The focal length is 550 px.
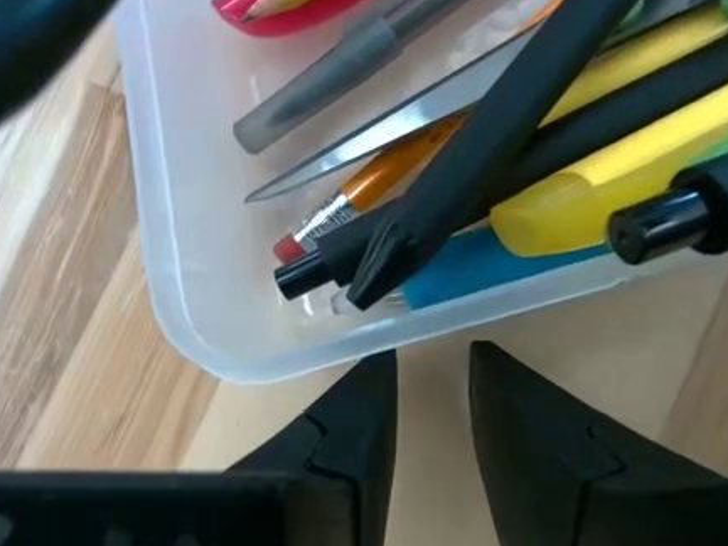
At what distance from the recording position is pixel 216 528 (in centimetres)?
3.5

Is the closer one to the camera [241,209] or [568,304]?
[568,304]

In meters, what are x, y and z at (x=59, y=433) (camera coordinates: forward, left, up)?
(0.138, 0.076, -0.040)

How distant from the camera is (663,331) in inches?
3.71

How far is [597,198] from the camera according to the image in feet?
0.245

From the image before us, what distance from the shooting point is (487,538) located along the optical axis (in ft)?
0.324

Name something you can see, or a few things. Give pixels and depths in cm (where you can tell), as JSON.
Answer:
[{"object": "box", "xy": [181, 289], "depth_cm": 12.6}, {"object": "pens", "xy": [583, 187]}]

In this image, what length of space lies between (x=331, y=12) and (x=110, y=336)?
9.4 centimetres

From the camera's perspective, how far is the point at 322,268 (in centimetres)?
9.0

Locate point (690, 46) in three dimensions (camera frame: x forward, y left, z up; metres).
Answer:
(0.081, -0.050, 0.035)

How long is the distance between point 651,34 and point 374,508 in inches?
3.20

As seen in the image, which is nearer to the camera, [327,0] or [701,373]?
[701,373]

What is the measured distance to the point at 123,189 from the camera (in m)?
0.144

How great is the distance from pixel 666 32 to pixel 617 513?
7.1 cm

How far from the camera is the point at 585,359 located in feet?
0.321

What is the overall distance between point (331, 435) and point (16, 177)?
0.139m

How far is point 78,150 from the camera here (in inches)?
5.97

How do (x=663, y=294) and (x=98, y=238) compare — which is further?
(x=98, y=238)
